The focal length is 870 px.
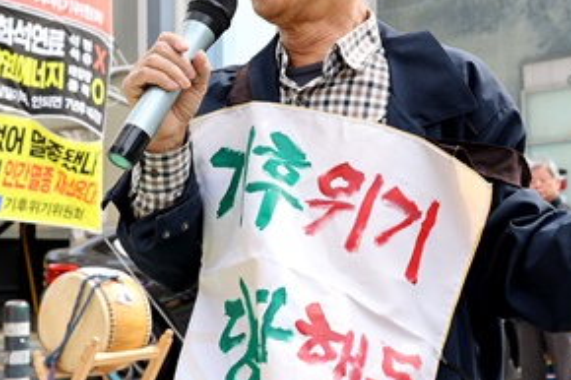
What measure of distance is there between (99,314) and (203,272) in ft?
9.56

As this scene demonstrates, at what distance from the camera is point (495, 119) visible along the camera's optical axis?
1.53 metres

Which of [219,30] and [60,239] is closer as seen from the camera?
[219,30]

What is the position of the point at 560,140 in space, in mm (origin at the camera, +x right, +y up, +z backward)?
(4329, 785, -14130)

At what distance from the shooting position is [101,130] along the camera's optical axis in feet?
21.4

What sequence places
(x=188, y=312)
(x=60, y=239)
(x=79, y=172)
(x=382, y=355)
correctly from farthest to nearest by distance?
(x=60, y=239) > (x=79, y=172) > (x=188, y=312) > (x=382, y=355)

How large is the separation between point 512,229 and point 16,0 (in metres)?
5.29

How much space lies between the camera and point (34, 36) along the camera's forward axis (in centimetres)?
608

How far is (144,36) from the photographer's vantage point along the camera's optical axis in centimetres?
1326

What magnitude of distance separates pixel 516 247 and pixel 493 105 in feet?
0.83

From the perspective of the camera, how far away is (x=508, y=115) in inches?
61.2

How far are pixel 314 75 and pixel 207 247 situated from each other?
374mm

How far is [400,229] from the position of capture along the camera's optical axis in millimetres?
1475

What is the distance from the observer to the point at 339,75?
1.57m

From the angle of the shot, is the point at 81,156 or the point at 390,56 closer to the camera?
the point at 390,56

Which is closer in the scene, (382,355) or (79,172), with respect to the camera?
(382,355)

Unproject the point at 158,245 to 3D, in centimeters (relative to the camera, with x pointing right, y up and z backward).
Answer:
(-23, -10, -153)

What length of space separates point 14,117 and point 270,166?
4.78 metres

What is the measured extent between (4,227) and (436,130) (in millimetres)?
14572

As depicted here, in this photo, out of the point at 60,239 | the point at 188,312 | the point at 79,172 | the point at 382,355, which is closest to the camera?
the point at 382,355

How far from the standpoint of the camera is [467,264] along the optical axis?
57.0 inches

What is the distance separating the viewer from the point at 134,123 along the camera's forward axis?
1.43m

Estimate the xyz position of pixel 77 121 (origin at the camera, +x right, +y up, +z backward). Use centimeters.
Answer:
(-156, 52, -638)
